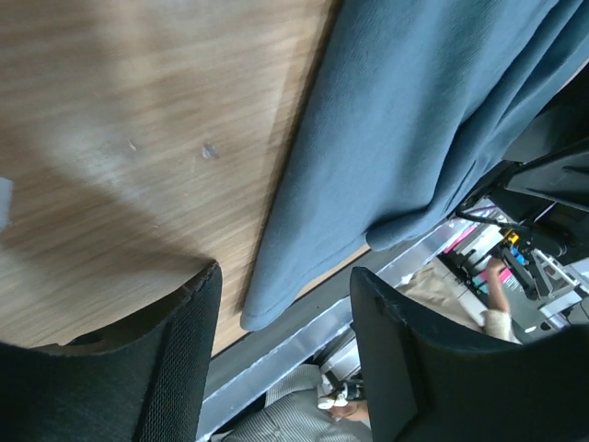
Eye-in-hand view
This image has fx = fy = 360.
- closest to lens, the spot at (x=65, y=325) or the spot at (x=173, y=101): spot at (x=173, y=101)
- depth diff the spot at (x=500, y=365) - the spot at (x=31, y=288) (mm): -42
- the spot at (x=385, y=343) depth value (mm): 92
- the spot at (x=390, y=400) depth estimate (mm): 87
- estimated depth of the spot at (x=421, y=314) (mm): 90
